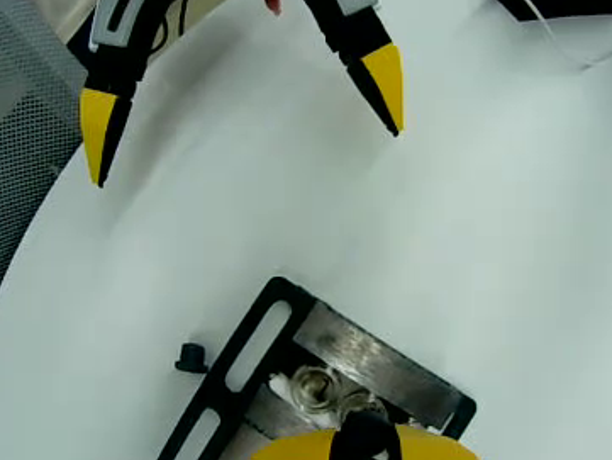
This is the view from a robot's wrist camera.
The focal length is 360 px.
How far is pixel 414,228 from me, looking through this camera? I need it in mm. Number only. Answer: 201
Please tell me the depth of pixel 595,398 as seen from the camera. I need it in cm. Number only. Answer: 16.5
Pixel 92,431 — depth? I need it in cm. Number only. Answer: 17.4
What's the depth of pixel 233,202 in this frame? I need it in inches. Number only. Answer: 8.2
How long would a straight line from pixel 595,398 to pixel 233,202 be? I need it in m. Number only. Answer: 0.273
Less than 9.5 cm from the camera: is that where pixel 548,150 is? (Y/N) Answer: N
